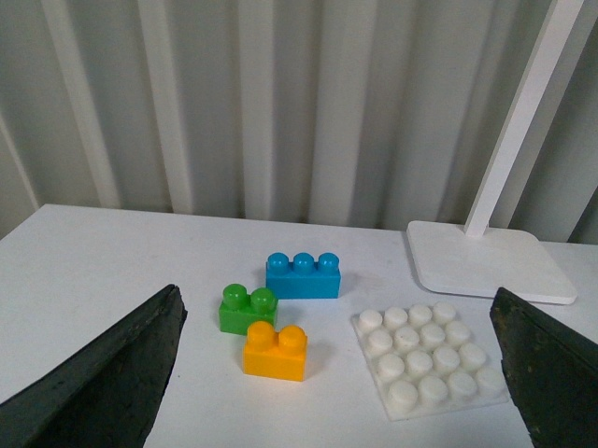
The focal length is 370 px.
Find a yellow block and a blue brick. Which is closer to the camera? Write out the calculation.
Yellow block: pixel (273, 355), depth ≈ 37.5 cm
Blue brick: pixel (302, 277), depth ≈ 47.5 cm
Comparison: 37.5 < 47.5
Closer: yellow block
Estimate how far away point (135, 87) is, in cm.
60.9
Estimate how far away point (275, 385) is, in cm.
39.0
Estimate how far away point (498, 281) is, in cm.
53.0
